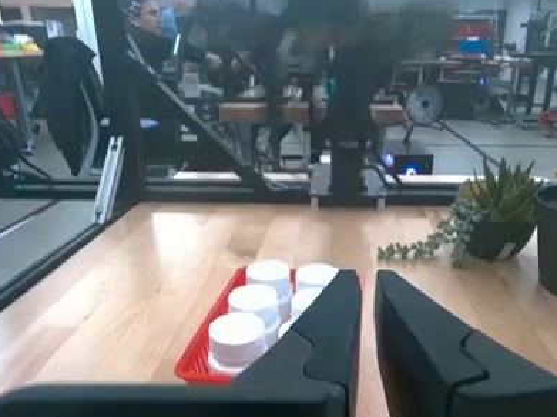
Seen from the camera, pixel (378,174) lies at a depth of 74.5 centimetres.
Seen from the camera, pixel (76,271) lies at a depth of 55.4 centimetres.
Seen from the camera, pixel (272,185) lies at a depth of 76.5 centimetres.
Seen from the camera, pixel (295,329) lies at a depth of 7.5 centimetres.
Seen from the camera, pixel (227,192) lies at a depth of 76.7 centimetres.
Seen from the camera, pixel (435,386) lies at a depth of 6.2 centimetres.
